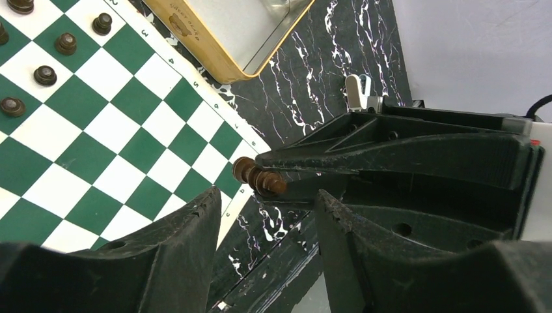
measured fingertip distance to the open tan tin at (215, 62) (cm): 22
